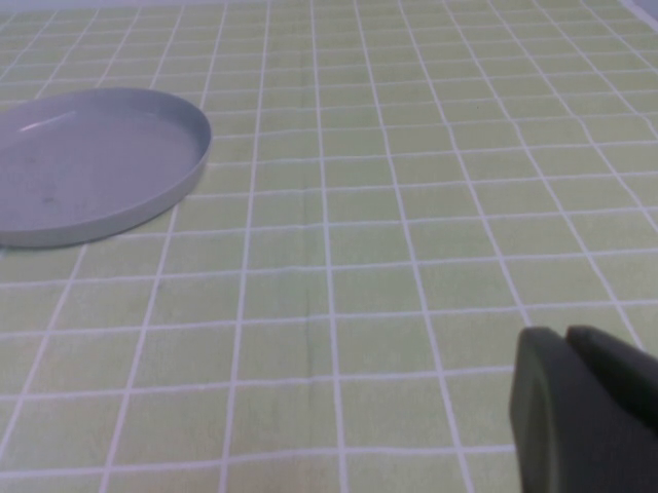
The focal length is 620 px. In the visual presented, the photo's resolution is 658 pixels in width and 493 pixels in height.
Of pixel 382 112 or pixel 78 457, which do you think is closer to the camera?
pixel 78 457

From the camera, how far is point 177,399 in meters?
0.268

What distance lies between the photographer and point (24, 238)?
337 mm

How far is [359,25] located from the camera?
1.948 ft

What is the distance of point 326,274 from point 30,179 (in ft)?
0.679

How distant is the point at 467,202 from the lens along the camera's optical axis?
377 mm

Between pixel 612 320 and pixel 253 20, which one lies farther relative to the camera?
pixel 253 20

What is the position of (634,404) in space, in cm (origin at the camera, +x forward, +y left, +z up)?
(8.7, -4.4, -2.1)

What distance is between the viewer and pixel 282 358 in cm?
28.4

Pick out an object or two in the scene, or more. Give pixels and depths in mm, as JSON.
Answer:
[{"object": "grey-blue plate", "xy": [94, 165], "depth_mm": 408}]

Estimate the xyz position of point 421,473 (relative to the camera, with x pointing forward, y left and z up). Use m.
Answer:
(0.241, -0.039, -0.085)

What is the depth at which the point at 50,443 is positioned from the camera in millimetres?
252

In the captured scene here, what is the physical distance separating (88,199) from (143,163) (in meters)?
0.047

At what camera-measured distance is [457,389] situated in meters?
0.271

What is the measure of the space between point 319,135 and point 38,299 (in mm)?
217

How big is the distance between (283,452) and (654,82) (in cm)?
43.1

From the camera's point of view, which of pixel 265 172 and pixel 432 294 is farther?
pixel 265 172

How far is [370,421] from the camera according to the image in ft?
0.849
